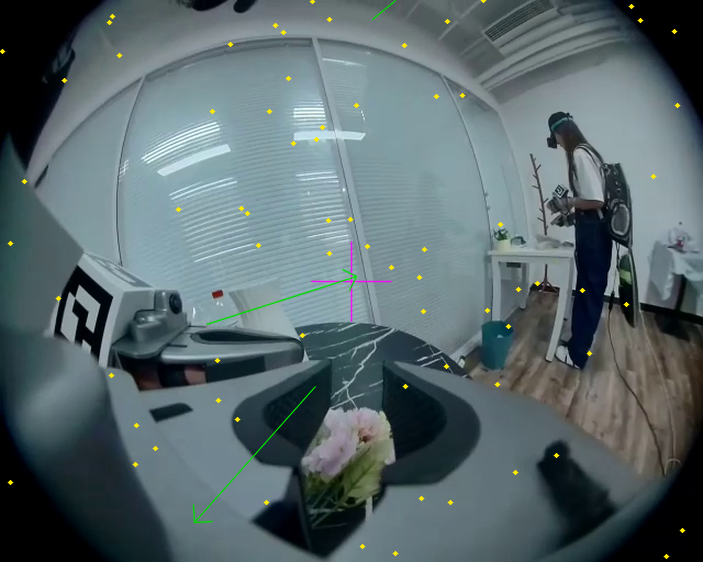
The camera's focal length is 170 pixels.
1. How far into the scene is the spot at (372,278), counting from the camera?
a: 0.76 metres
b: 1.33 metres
a
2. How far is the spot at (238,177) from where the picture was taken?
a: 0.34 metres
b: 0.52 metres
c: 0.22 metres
b
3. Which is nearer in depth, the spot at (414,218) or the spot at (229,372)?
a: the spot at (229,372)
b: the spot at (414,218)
a
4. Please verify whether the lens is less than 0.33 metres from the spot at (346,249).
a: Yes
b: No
b
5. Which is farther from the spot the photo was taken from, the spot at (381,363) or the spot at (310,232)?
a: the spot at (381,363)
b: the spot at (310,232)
b
